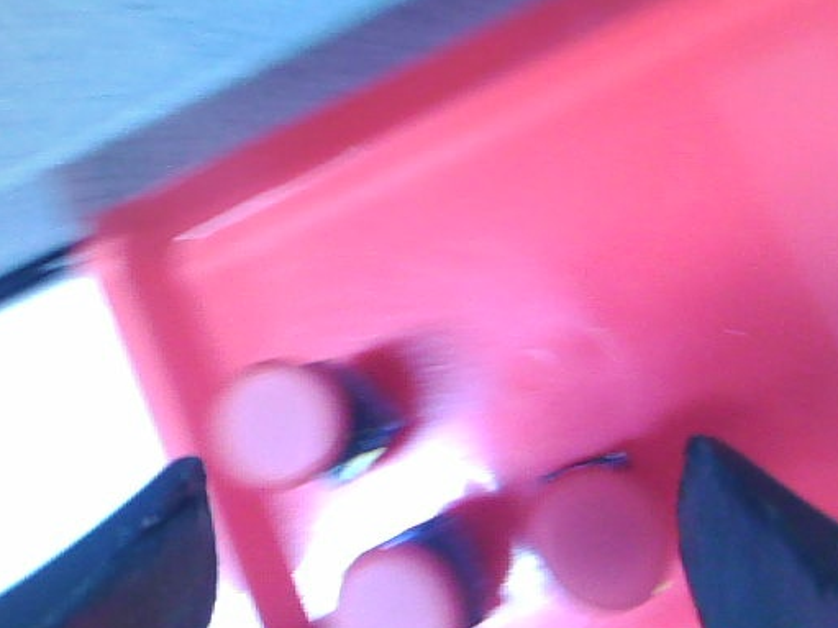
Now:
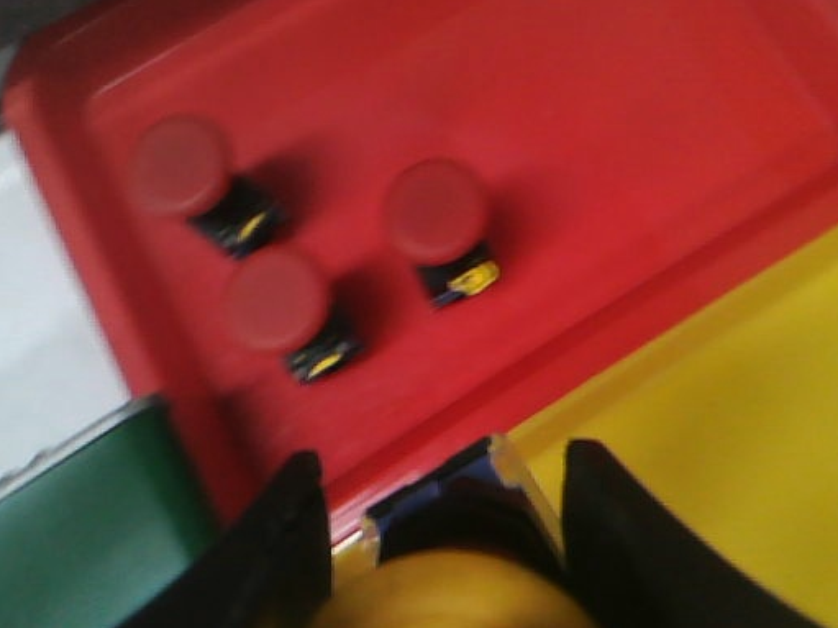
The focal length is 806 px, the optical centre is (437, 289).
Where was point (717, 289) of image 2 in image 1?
out of view
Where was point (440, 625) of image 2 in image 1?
out of view
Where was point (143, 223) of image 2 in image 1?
hidden
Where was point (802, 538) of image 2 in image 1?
out of view
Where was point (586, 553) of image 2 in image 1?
on the gripper
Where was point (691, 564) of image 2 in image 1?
on the gripper
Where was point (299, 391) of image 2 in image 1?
out of view
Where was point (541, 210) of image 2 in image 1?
hidden
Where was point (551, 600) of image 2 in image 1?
moved
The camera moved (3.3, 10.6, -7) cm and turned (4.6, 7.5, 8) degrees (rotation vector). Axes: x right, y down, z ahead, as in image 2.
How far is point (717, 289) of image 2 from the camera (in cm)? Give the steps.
In image 1: out of view, so can't triangulate
Depth by eye ≈ 31.5 cm
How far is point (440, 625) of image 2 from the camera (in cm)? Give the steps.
In image 1: out of view, so can't triangulate
Depth by eye ≈ 8.3 cm
